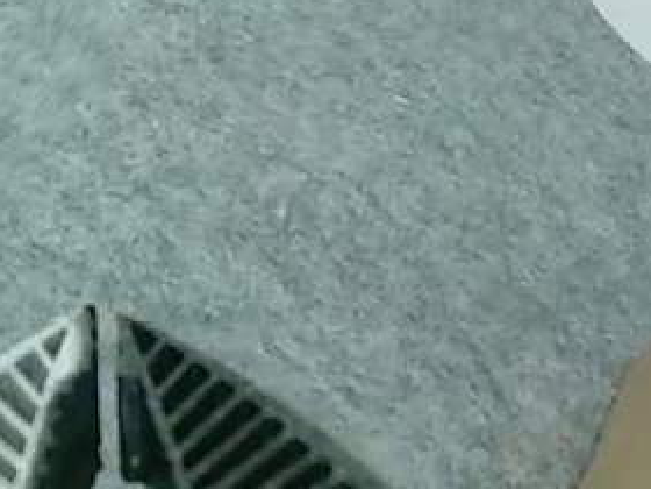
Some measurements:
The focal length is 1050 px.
Question: what's the gap in depth from the spot at (x=24, y=369) to the spot at (x=163, y=168)
Roughly is fine.
Answer: about 19 cm

Question: The spot at (x=377, y=143) is how far from the camera? Roughly is fine.
Answer: about 37 cm

Question: Estimate how far from the lens the spot at (x=601, y=352) is. Roughly is fine.
Answer: about 38 cm

Question: Any idea how far the spot at (x=80, y=10) is from the spot at (x=163, y=168)? Roughly is fine.
Answer: about 6 cm

Question: What's the z-distance of the spot at (x=10, y=29) from the camera? Roughly is fine.
Answer: about 30 cm

Question: What distance is the spot at (x=80, y=10) from the camera at? Roughly is fine.
Answer: about 32 cm

Question: What's the range from the camera to the spot at (x=380, y=166)? Roughly is fine.
Answer: about 36 cm

